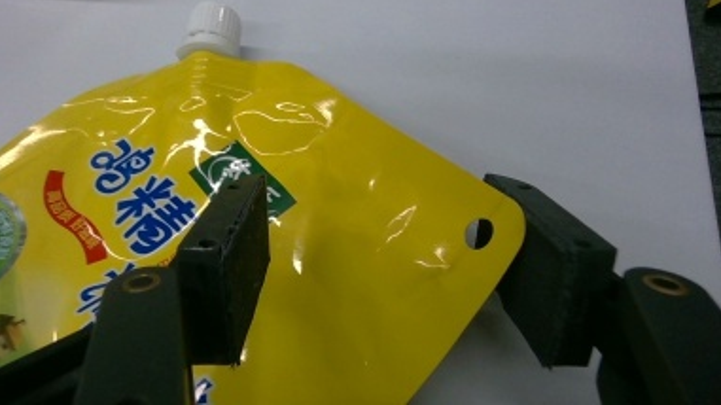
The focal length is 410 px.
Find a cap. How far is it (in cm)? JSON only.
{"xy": [214, 21], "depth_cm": 14.7}
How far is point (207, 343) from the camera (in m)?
0.070
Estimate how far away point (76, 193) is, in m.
0.132
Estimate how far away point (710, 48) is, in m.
0.839
